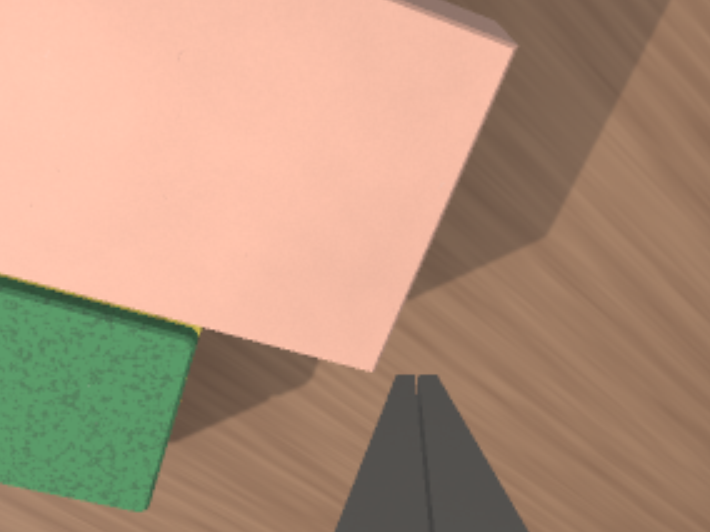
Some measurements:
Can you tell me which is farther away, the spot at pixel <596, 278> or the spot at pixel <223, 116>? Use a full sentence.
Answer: Comparing the spot at pixel <596, 278> with the spot at pixel <223, 116>, the object at greater depth is the spot at pixel <596, 278>.
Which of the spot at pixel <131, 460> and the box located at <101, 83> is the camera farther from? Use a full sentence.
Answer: Comparing how far the spot at pixel <131, 460> and the box located at <101, 83> are from the camera, the farther is the spot at pixel <131, 460>.
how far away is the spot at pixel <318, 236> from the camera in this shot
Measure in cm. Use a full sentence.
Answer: The photo places the spot at pixel <318, 236> at a depth of 16.8 centimeters.
